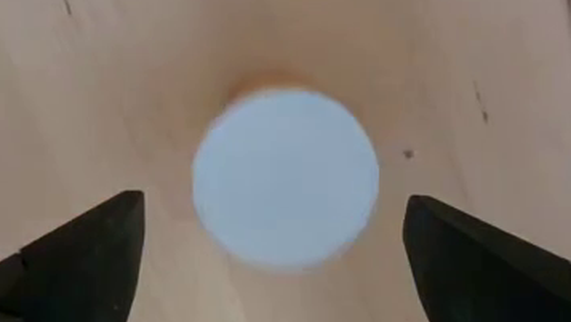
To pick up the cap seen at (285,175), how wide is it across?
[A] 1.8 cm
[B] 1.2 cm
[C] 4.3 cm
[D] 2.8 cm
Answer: C
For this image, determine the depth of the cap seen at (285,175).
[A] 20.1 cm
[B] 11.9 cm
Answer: B
